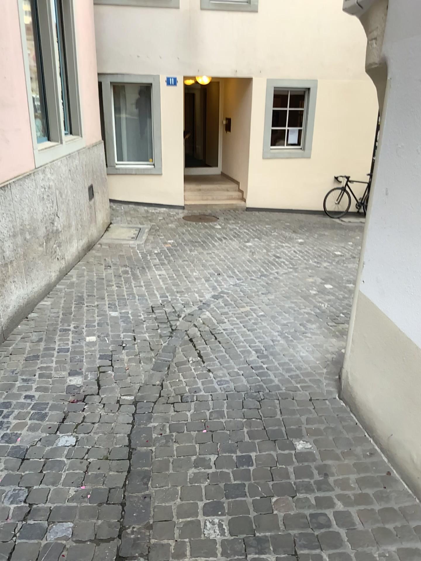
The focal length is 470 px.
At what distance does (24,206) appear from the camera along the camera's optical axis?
4023 millimetres

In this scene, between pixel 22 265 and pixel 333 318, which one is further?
pixel 333 318

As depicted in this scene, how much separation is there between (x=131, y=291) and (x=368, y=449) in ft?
10.1

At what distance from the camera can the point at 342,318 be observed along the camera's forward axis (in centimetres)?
447

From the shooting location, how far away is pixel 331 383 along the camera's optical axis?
3.16 meters

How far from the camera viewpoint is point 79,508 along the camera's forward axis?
2.05 meters

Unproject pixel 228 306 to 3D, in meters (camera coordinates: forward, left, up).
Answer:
(4.62, -0.18, -0.32)

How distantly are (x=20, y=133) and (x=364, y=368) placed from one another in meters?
3.22

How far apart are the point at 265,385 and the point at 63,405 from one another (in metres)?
1.28

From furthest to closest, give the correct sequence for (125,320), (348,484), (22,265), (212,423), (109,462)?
(125,320) → (22,265) → (212,423) → (109,462) → (348,484)

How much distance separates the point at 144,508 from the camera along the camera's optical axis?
2072 mm

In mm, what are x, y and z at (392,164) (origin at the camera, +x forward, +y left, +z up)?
(2354, -917, 552)

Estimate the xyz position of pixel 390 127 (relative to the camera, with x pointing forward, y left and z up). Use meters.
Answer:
(2.35, -0.90, 0.74)

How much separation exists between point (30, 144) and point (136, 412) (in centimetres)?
264

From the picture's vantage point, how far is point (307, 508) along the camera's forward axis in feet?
6.74

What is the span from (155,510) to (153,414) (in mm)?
768

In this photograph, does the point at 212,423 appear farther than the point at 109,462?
Yes

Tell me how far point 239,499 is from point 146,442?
63 centimetres

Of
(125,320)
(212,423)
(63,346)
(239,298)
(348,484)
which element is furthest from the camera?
(239,298)

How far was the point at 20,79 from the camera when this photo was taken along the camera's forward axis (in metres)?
3.84

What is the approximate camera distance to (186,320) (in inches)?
169

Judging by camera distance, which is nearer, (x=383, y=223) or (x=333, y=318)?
(x=383, y=223)

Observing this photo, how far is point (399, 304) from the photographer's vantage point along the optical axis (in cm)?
227
